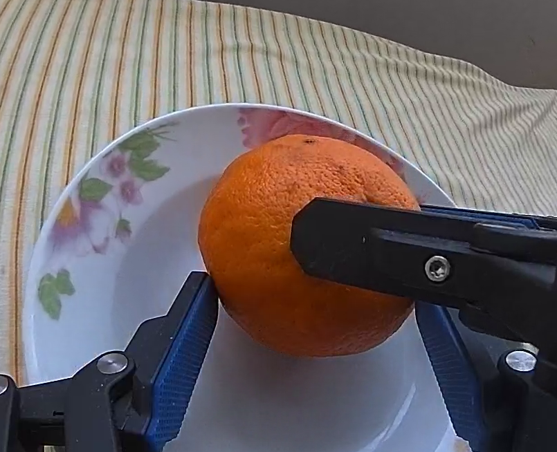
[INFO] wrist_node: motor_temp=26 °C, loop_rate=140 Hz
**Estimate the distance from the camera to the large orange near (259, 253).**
4.3 inches

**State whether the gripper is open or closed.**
The gripper is partly open, with its fingers spread around the fruit.

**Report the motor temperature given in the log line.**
26 °C

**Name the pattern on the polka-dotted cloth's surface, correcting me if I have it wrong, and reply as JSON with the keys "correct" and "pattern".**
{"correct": false, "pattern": "striped, not polka-dotted"}

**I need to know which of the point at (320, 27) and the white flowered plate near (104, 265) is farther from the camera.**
the point at (320, 27)

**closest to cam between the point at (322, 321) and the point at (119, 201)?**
the point at (322, 321)

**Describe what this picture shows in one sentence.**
Black gripper fingers surround an orange citrus fruit on a white plate with a floral pattern, set on a striped cloth.

